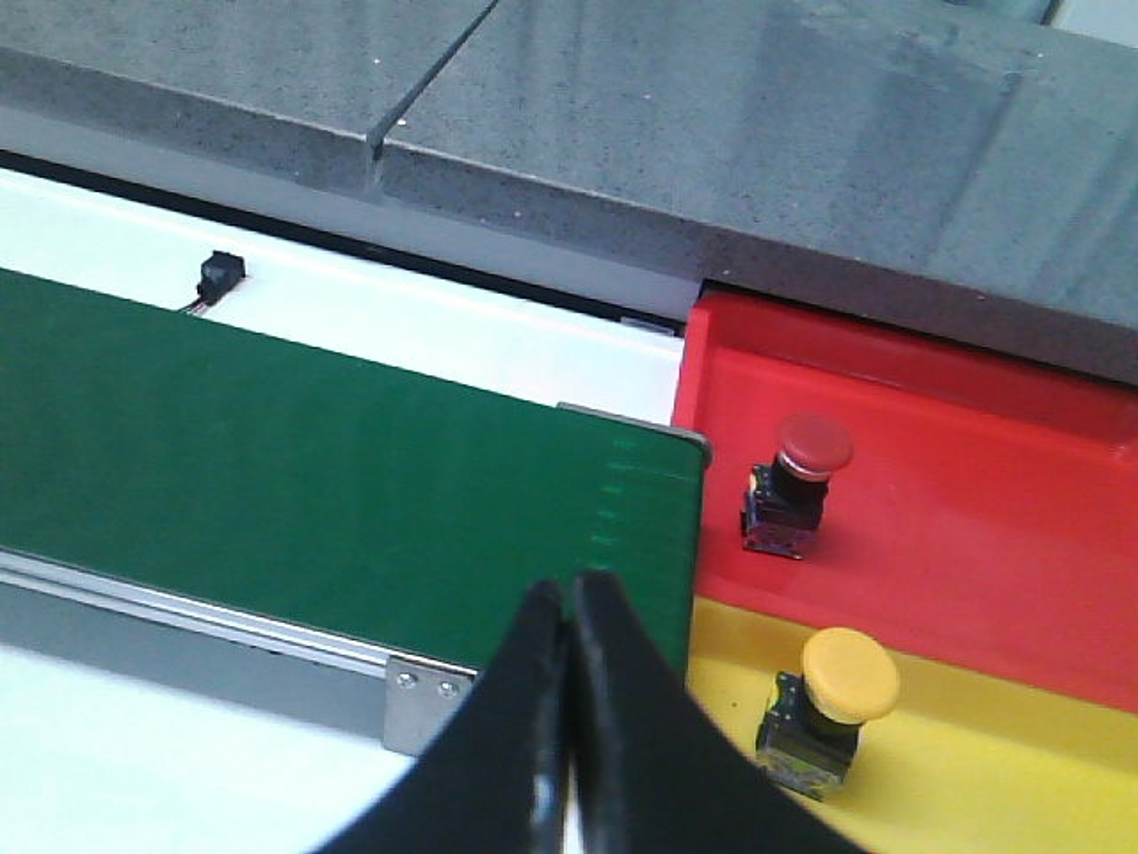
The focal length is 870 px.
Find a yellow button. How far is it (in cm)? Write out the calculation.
Location: (850, 675)
Opposite edges: (850, 628), (850, 723)
Size in the image = 723 - 628 = 95 px
Physical size ≈ 3.6 cm
Depth = focal length * physical size / size in the image = 870 * 3.6 / 95 = 33.0 cm
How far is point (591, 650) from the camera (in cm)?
9.2
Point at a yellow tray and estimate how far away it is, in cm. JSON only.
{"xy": [985, 764], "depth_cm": 40.1}
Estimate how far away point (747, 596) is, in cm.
41.4
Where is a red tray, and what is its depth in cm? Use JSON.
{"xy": [978, 543], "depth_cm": 50.3}
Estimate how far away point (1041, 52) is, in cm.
92.8
